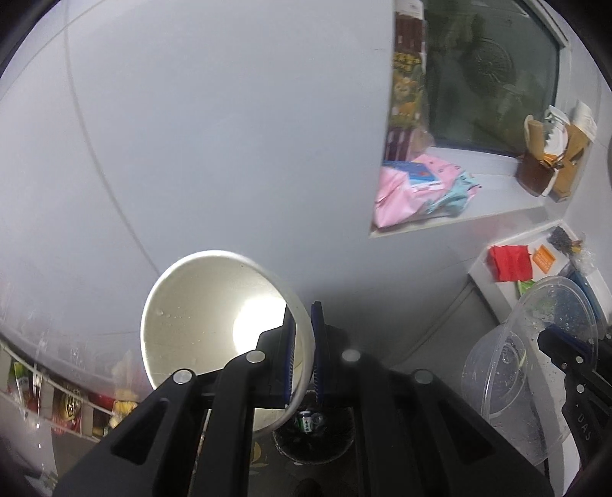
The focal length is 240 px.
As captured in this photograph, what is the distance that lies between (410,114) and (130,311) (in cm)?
48.4

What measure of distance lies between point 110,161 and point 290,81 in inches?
5.84

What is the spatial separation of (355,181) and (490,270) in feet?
1.257

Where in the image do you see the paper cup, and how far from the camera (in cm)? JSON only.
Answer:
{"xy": [214, 325], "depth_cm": 14.6}

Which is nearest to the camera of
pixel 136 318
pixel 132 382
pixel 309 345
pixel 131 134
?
pixel 309 345

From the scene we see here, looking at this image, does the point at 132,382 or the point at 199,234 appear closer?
the point at 199,234

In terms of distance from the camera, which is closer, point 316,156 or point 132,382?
point 316,156

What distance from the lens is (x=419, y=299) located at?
1.460ft

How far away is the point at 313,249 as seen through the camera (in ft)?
0.840

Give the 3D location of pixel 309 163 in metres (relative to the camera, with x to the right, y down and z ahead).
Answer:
(0.006, -0.074, 0.179)

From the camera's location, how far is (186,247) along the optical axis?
21.1 cm

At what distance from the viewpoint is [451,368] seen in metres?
0.552

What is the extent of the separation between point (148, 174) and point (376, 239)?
0.808ft

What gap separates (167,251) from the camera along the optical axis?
0.208 m

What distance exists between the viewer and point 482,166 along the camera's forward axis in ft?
1.258

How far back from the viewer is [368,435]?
4.5cm

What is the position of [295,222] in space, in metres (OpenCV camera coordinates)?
(-0.006, -0.032, 0.222)

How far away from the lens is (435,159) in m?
0.308
